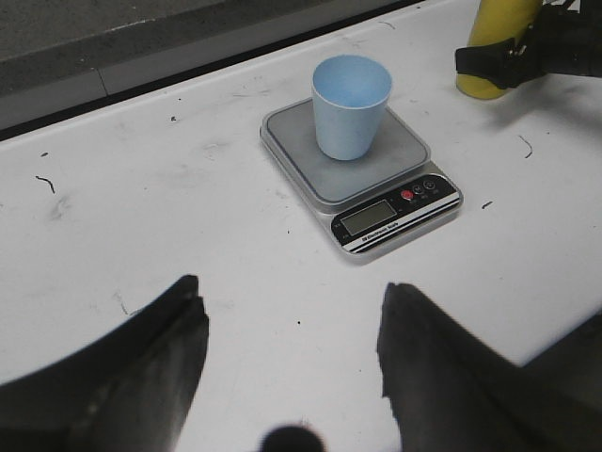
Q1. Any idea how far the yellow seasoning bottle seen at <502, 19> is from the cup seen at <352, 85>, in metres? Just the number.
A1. 0.191

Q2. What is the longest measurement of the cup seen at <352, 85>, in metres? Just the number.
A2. 0.101

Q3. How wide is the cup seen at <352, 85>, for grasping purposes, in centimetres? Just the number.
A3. 6.6

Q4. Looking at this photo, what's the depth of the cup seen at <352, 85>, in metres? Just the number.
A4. 0.463

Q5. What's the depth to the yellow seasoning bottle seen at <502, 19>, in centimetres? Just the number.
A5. 50.6

